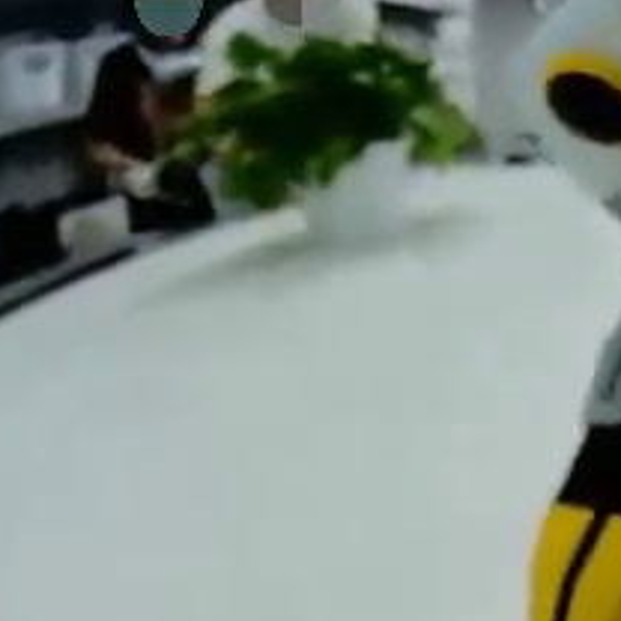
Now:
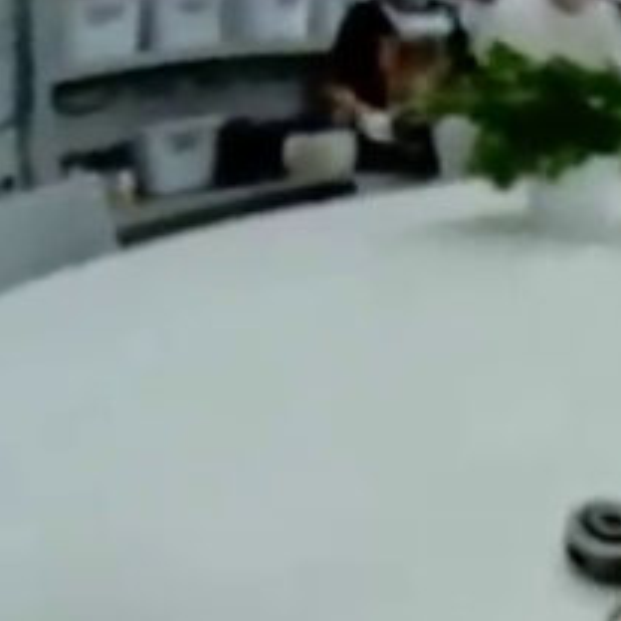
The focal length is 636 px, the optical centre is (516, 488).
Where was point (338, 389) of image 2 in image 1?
[60, 551]
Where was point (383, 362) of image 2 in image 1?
[119, 487]
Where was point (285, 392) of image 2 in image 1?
out of view
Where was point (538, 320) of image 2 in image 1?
[331, 363]
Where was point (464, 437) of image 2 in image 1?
[234, 607]
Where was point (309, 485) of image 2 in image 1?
out of view
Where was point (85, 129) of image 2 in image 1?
out of view
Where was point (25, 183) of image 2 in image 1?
out of view
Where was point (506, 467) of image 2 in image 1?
out of view
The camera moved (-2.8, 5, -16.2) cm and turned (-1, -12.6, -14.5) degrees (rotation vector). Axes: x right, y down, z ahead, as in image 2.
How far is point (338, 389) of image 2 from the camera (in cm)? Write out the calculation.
In image 1: (60, 551)
Lens distortion: too large to triangulate
Depth ≈ 44.4 cm
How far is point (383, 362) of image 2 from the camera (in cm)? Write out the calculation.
In image 1: (119, 487)
Lens distortion: too large to triangulate
Depth ≈ 48.1 cm
